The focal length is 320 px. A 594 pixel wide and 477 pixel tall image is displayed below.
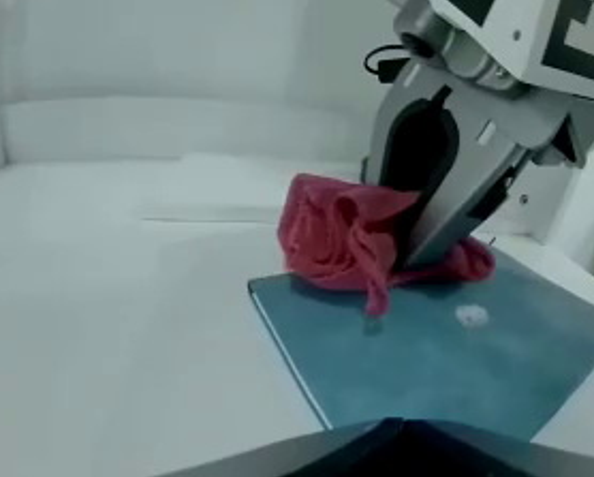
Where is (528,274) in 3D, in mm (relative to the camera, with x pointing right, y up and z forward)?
(185, -27, 214)

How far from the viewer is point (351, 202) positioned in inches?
6.43

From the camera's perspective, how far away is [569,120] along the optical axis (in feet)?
0.312

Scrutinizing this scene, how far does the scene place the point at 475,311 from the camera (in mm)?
172

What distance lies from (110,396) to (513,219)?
40.3cm

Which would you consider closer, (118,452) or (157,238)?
(118,452)

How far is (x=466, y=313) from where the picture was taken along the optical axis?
0.559ft

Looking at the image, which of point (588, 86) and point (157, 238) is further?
point (157, 238)

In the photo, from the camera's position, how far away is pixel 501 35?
0.080 metres

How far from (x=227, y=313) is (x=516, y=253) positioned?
0.270 m

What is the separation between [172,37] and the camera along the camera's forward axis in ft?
1.321

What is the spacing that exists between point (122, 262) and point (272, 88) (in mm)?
321

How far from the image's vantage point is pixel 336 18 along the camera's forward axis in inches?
15.80

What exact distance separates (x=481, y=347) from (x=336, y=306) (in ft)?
0.271

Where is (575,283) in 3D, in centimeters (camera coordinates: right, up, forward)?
(25.0, -3.8, 21.9)

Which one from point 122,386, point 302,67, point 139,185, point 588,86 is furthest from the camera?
point 302,67

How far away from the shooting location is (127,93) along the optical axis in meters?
0.428

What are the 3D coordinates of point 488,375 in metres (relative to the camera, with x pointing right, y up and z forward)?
(0.090, -0.067, 0.128)

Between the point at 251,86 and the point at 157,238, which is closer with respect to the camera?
the point at 157,238

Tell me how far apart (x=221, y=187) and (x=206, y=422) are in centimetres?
25.9

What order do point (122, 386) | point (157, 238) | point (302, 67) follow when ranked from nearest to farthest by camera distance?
1. point (122, 386)
2. point (157, 238)
3. point (302, 67)

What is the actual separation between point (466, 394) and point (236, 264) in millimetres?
163

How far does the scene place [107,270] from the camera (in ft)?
0.680
